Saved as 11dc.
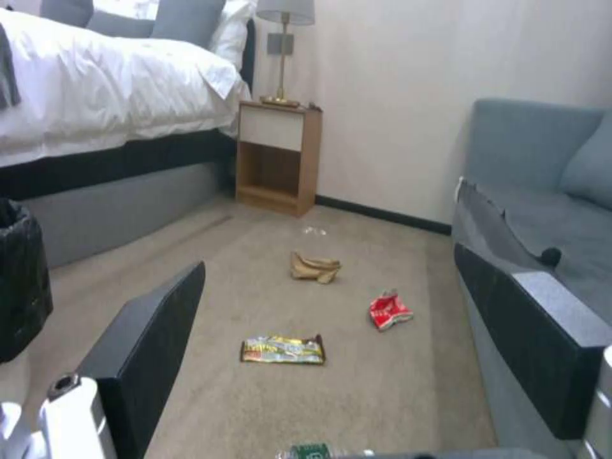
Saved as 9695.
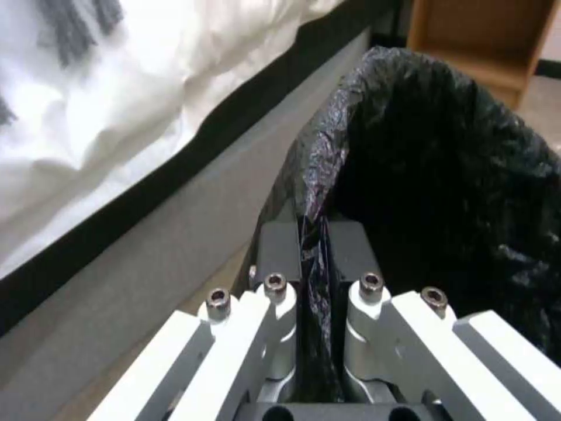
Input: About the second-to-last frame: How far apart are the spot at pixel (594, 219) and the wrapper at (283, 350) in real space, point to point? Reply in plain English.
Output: About 0.909 m.
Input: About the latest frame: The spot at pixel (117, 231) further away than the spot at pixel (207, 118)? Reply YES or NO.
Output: NO
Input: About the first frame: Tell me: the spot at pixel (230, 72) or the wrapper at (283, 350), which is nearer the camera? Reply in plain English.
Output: The wrapper at (283, 350).
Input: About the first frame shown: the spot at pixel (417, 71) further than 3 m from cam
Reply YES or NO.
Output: NO
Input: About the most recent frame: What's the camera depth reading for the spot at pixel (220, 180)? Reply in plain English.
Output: About 0.500 m from the camera.
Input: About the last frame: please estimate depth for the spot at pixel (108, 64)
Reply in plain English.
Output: Maybe 0.235 m.
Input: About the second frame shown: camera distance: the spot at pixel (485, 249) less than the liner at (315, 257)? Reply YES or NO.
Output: NO
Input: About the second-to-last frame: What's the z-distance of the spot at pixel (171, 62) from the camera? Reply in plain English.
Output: The depth is 1.300 m.
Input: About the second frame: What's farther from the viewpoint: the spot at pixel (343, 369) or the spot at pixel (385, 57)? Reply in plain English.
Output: I'd go with the spot at pixel (385, 57).
